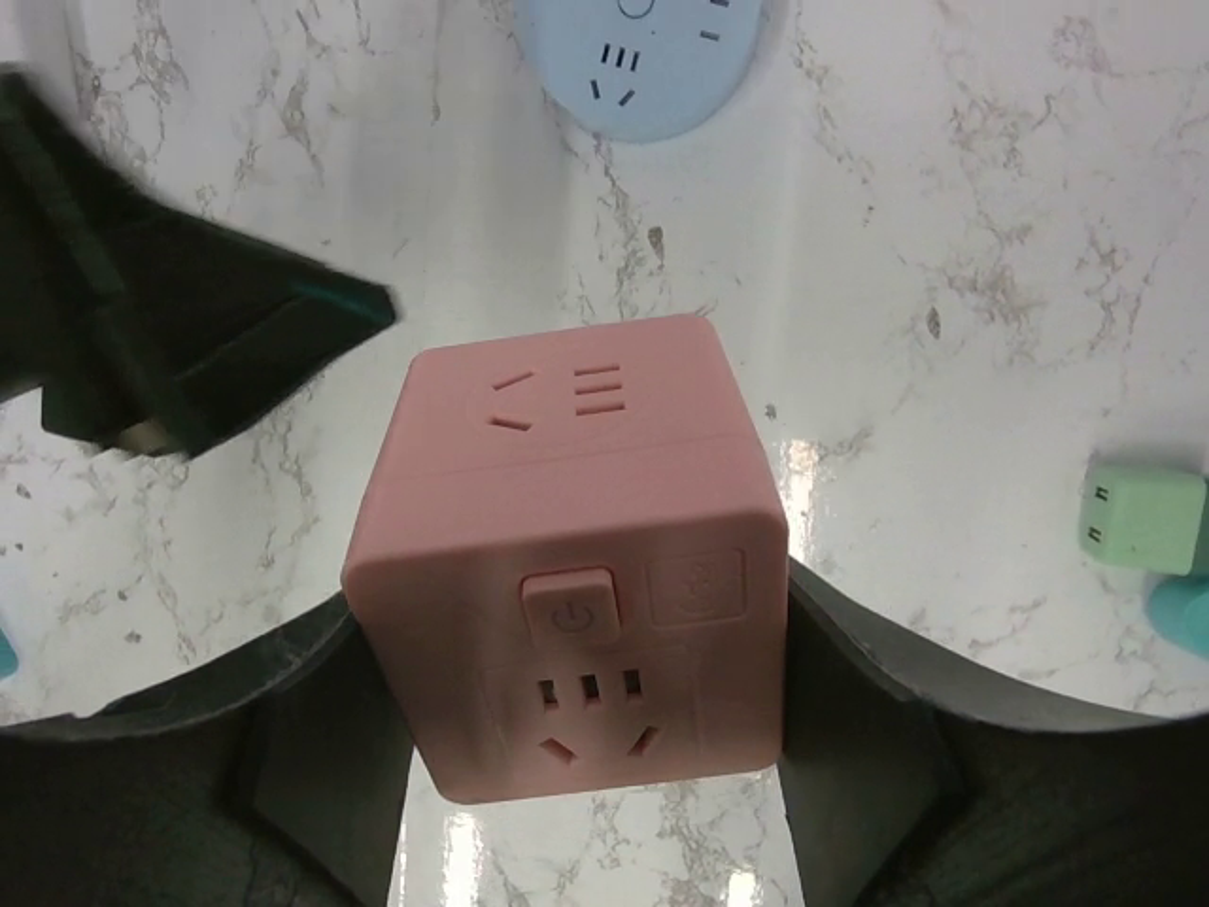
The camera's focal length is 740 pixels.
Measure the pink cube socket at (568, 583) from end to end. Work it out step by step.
Actual size ≈ 8.1 cm
Edge pixels: (535, 336), (597, 788)
Apparent size = sqrt((597 - 535)^2 + (788 - 336)^2) = 456 px
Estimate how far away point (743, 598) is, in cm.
10.3
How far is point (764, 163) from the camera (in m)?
0.327
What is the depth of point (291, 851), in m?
0.079
